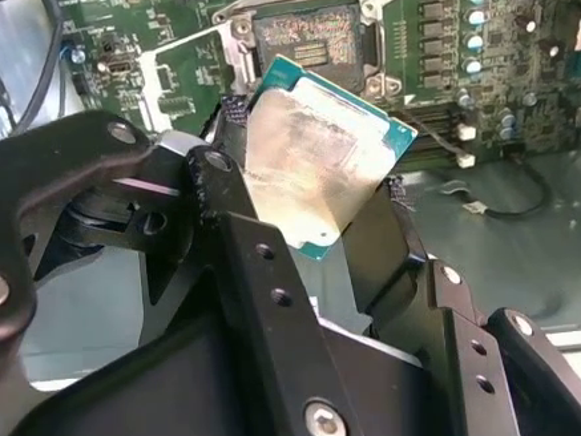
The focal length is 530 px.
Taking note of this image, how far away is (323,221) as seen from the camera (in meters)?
0.157

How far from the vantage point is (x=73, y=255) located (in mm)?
95

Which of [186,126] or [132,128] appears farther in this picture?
[186,126]

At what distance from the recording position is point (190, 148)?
117 millimetres

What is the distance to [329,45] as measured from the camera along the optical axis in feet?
0.974

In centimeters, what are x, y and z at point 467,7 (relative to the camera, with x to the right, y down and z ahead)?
(9.7, -11.5, 28.7)

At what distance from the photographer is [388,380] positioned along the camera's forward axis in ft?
0.281

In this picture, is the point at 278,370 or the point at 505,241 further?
the point at 505,241

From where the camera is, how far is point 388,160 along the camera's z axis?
0.146 meters

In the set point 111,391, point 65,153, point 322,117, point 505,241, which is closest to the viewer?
point 111,391

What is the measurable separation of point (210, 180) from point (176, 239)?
1.6 centimetres

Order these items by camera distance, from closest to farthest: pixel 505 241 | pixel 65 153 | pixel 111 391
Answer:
1. pixel 111 391
2. pixel 65 153
3. pixel 505 241

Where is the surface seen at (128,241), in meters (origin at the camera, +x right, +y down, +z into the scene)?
(-0.032, 0.005, 0.103)

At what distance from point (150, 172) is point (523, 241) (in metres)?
0.244

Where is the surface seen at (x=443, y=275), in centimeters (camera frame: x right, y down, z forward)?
(3.4, 1.3, 11.9)

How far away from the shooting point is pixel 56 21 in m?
0.273

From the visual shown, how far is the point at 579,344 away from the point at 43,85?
0.284 metres

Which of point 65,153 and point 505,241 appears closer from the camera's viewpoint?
point 65,153

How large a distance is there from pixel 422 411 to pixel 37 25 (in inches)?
12.37

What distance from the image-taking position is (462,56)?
11.98 inches

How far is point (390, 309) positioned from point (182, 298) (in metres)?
0.052

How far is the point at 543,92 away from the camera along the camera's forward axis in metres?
0.319
